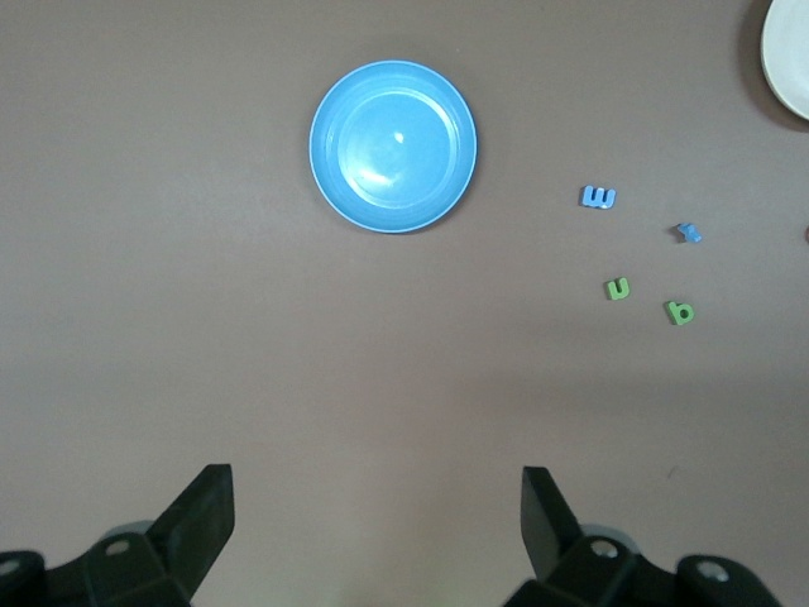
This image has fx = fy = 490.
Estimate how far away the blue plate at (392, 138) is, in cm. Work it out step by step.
Real size ≈ 19.8 cm
Opposite edges: (393, 61), (393, 232)
Size in pixels = 232 − 61 = 171 px
Depth = focal length × real size ÷ size in pixels = 490 × 19.8 ÷ 171 = 56.7 cm
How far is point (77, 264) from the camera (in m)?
0.634
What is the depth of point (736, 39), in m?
0.571
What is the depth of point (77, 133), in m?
0.614
